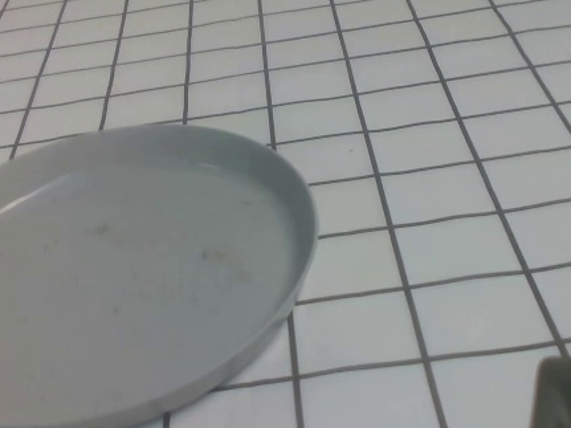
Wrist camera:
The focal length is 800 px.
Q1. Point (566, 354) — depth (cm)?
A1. About 29.1 cm

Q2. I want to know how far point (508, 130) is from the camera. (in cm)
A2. About 41.7 cm

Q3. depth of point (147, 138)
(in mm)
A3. About 433 mm

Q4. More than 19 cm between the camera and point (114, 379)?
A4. Yes

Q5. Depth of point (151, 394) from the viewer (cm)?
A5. About 29.9 cm

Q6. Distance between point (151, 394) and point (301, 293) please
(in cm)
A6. About 7.7 cm

